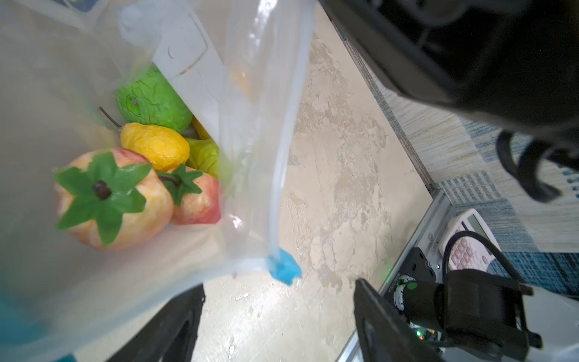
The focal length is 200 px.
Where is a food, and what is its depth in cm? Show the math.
Position in the image: (115, 202)
Edges: (111, 148), (116, 249)
Span in the image = √((116 − 111)² + (249 − 148)²) = 101 px
Real span ≈ 6.1 cm
Depth = focal length × real span ÷ span in the image = 200 × 6.1 ÷ 101 = 12.1 cm
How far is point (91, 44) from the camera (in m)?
0.24
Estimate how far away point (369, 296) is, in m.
0.08
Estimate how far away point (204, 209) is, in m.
0.17
